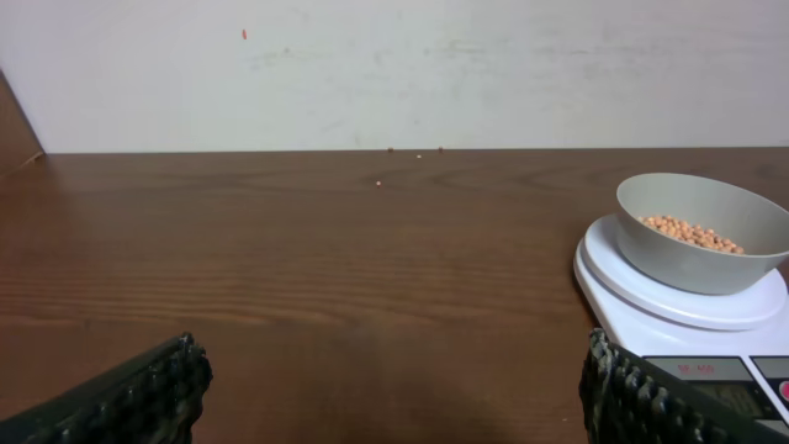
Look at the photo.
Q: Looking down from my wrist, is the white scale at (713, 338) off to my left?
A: Nope
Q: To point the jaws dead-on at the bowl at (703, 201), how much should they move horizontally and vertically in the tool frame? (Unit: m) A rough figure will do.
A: 0.26 m right and 0.06 m down
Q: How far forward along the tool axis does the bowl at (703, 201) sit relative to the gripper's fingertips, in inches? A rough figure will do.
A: About 10 in
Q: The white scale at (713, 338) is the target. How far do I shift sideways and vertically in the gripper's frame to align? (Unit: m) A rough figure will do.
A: 0.22 m right and 0.12 m down
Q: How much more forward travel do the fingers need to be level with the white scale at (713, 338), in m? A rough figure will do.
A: About 0.14 m
